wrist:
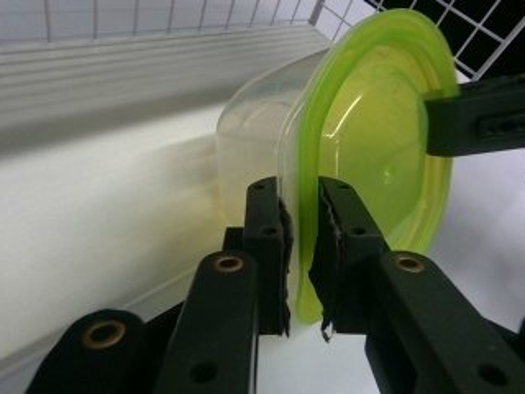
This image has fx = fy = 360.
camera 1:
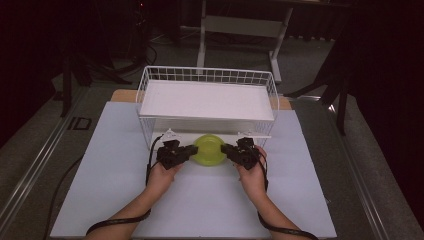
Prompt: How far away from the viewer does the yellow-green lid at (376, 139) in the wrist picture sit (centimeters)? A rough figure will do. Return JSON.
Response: {"answer_cm": 14}

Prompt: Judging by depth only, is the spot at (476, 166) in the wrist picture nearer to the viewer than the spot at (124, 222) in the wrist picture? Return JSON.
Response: {"answer": false}

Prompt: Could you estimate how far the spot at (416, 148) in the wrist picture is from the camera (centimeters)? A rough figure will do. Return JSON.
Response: {"answer_cm": 15}

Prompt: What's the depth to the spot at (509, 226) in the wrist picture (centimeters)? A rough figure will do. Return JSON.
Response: {"answer_cm": 26}

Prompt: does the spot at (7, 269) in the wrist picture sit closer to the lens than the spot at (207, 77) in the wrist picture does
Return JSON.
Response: {"answer": true}

